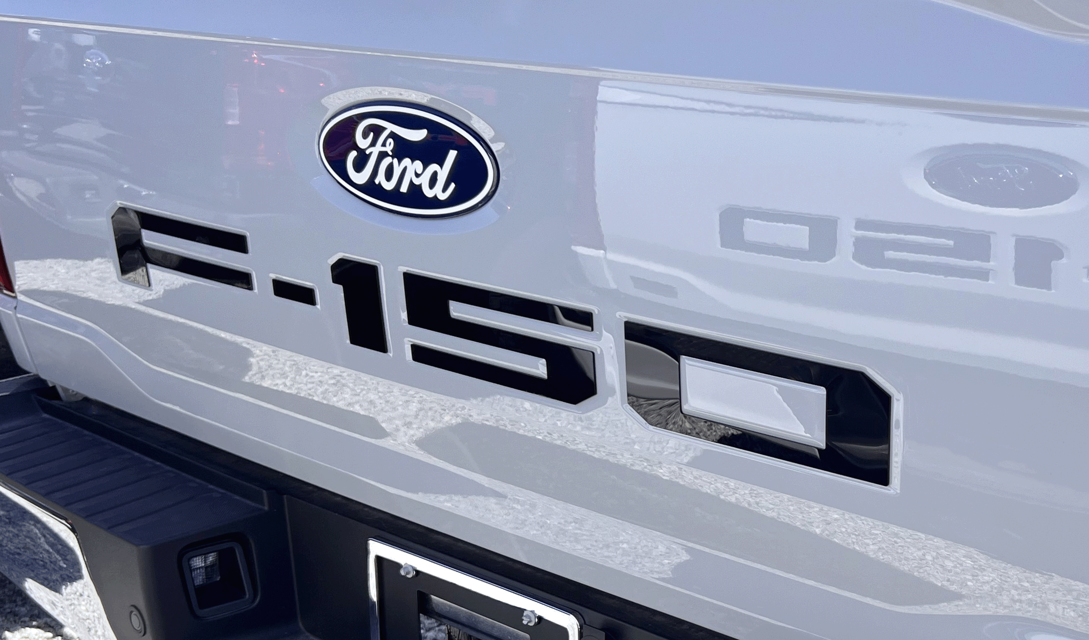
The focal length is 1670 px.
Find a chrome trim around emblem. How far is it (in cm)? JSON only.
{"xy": [432, 118], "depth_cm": 185.3}
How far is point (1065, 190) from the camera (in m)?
1.50
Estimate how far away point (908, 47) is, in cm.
157.3
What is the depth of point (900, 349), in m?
1.60
